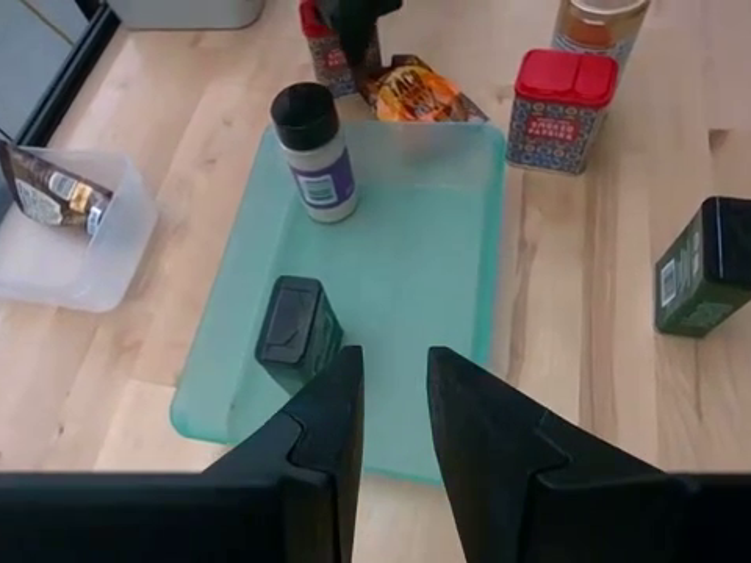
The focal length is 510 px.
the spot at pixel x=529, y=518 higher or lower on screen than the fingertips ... lower
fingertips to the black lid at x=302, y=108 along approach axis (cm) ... 26
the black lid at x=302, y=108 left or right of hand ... left
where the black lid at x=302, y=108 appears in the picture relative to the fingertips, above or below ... above
